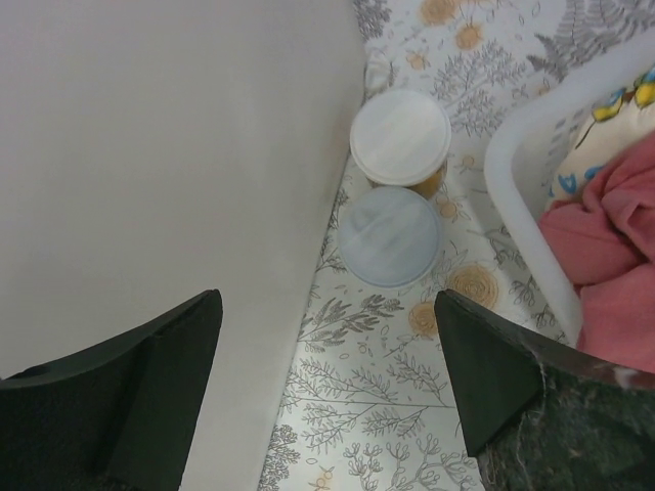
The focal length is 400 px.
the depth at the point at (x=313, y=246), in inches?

Close to 12.8 in.

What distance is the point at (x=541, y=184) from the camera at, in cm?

The point at (x=541, y=184) sits about 28.3 cm away.

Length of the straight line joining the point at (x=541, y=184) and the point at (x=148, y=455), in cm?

Roughly 28.7 cm in a straight line.

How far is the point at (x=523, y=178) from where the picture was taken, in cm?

I'd say 25.0 cm.

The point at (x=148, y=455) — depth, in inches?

3.7 in, roughly.

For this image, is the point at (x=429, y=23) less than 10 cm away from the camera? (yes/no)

No.

